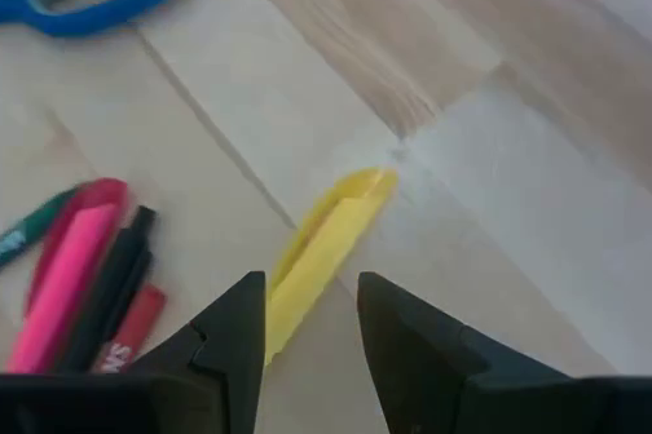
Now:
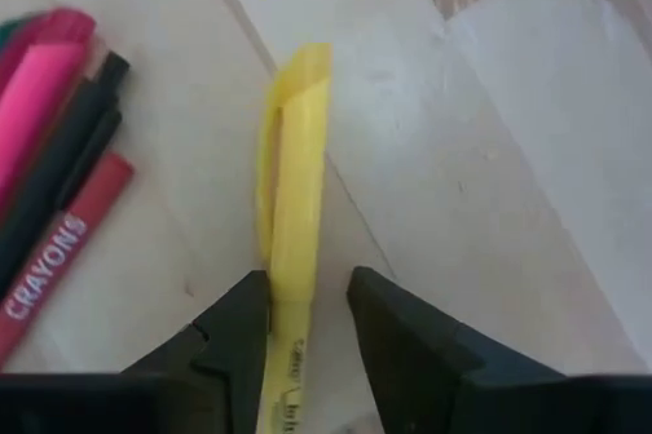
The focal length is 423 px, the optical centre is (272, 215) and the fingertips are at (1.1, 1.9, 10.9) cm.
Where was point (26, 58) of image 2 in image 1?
[76, 219]
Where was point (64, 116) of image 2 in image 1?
[107, 261]
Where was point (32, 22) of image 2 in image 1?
[79, 192]
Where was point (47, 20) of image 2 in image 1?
[90, 189]
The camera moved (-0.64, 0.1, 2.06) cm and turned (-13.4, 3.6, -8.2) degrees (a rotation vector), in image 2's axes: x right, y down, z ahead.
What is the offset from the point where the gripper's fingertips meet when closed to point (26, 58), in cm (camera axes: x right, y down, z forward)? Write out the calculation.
Same point in image 1: (76, 219)
Lens distortion: small
With the camera's turn undone = (76, 219) rotated by (13.4, -3.6, 8.2) degrees = (44, 85)
Shift in y = 85 - 58 = 27 px
Pixels from centre = 85 - 215 = -130 px
Depth = (focal length × move down - pixels from centre × move ahead) / shift = (423 × 0.1 - (-130) × 2.06) / 27 = (42.3 - (-267.8)) / 27 = 310.1 / 27 = 11.5 cm
Right of the camera = (x - centre x) × depth / focal length = (26 - 272) × 11.5 / 423 = -6.7 cm
Down from the camera = (y - centre y) × depth / focal length = (58 - 215) × 11.5 / 423 = -4.3 cm
Offset = (right, down, depth) - fingertips = (-6.7, -4.3, 11.5) - (1.1, 1.9, 10.9) = (-7.8, -6.2, 0.6) cm
Would the fingertips close on that exact spot? no
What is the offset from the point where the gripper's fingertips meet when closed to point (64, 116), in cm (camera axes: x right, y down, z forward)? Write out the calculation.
Same point in image 1: (107, 261)
Lens distortion: small
With the camera's turn undone = (107, 261) rotated by (13.4, -3.6, 8.2) degrees = (76, 135)
Shift in y = 135 - 116 = 19 px
Pixels from centre = 135 - 215 = -80 px
Depth = (focal length × move down - pixels from centre × move ahead) / shift = (423 × 0.1 - (-80) × 2.06) / 19 = (42.3 - (-164.8)) / 19 = 207.1 / 19 = 10.9 cm
Right of the camera = (x - centre x) × depth / focal length = (64 - 272) × 10.9 / 423 = -5.4 cm
Down from the camera = (y - centre y) × depth / focal length = (116 - 215) × 10.9 / 423 = -2.6 cm
Offset = (right, down, depth) - fingertips = (-5.4, -2.6, 10.9) - (1.1, 1.9, 10.9) = (-6.5, -4.5, 0.0) cm
Would the fingertips close on that exact spot? no
